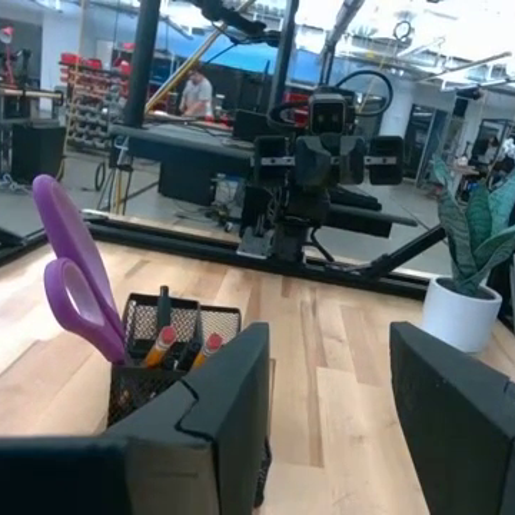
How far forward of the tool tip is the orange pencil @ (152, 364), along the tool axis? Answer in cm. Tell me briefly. 13.7 centimetres in the pointing direction.
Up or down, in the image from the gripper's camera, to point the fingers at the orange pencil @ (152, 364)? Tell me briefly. Should be down.
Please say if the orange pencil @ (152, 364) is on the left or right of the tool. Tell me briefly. Looks like left.
